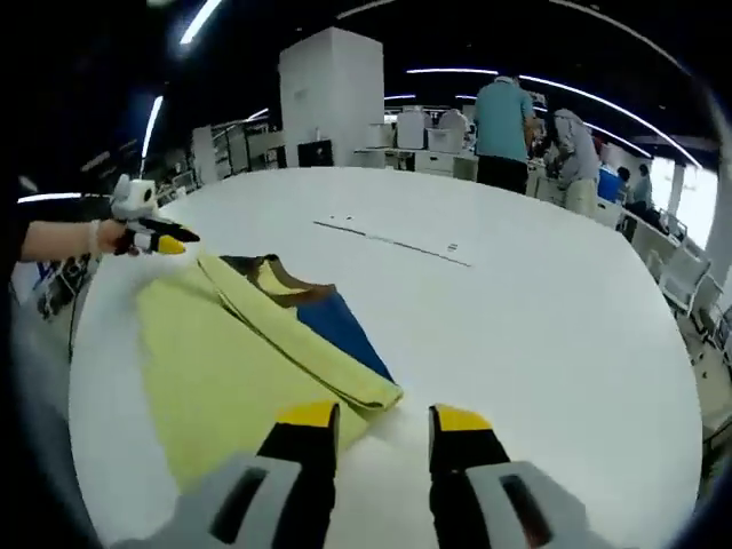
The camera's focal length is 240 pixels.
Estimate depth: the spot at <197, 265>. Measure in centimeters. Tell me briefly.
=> 30.1 centimeters, roughly.
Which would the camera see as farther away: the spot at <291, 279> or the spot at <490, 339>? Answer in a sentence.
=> The spot at <291, 279> is the farther one.
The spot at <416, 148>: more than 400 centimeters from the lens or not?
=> No
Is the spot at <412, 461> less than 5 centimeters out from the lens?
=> No
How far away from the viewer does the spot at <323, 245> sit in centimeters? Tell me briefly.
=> Around 34.3 centimeters.
